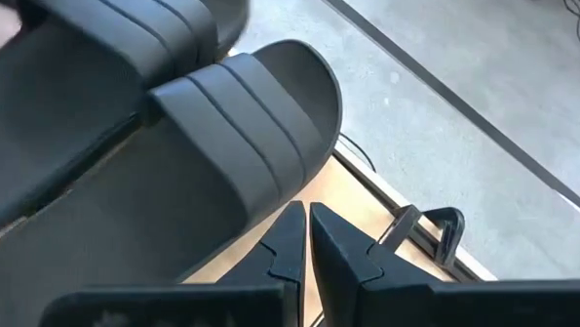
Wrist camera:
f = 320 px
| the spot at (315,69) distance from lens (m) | 0.3 |
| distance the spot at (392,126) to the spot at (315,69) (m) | 1.3 |
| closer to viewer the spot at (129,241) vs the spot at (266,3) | spot at (129,241) |
